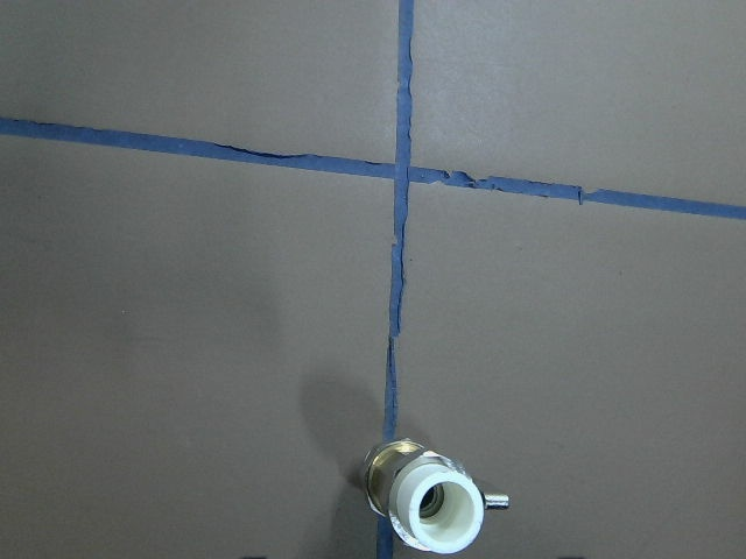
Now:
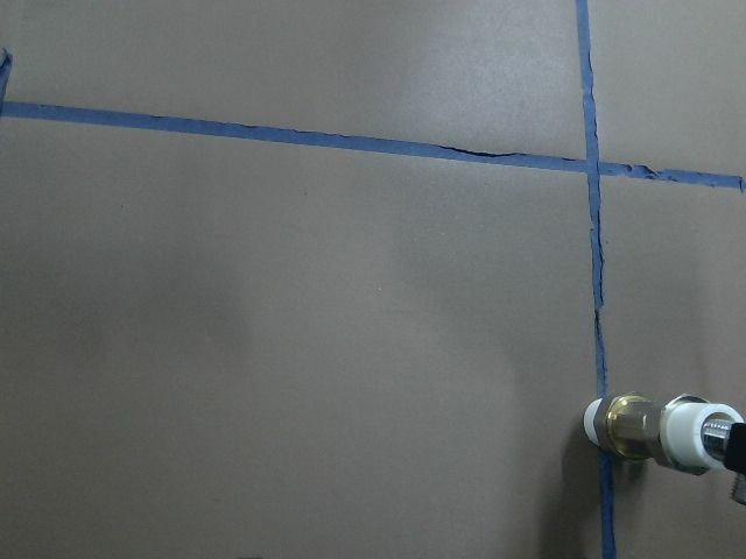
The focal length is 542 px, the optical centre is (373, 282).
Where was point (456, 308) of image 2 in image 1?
[218, 334]
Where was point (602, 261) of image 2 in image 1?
[402, 281]
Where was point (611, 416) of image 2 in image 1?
[372, 469]
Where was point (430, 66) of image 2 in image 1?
[212, 51]
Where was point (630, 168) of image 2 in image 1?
[446, 174]
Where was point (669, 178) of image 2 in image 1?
[493, 187]
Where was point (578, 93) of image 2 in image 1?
[392, 87]
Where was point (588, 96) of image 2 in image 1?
[404, 90]
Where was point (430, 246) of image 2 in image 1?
[192, 261]
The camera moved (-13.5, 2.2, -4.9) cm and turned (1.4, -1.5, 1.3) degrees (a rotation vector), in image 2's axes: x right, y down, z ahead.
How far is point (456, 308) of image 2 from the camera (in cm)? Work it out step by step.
Match in image 1: (218, 334)
Lens distortion: small
Corrected for the turn = (218, 334) rotated by (-1.4, 1.5, -1.3) degrees = (234, 350)
Parallax in x = 234 - 456 = -222 px
Pixels from centre = 234 - 373 = -139 px
Depth = (focal length * move right - pixels from centre * move ahead) / parallax = (542 * (-13.5) - (-139) * (-4.9)) / (-222) = (-7317 - 681.1) / (-222) = -7998.1 / (-222) = 36.0 cm
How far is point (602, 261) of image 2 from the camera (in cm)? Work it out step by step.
Match in image 1: (402, 281)
Lens distortion: small
Corrected for the turn = (402, 281) rotated by (-1.4, 1.5, -1.3) degrees = (416, 293)
Parallax in x = 416 - 602 = -186 px
Pixels from centre = 416 - 373 = 43 px
Depth = (focal length * move right - pixels from centre * move ahead) / parallax = (542 * (-13.5) - 43 * (-4.9)) / (-186) = (-7317 - (-210.7)) / (-186) = -7106.3 / (-186) = 38.2 cm
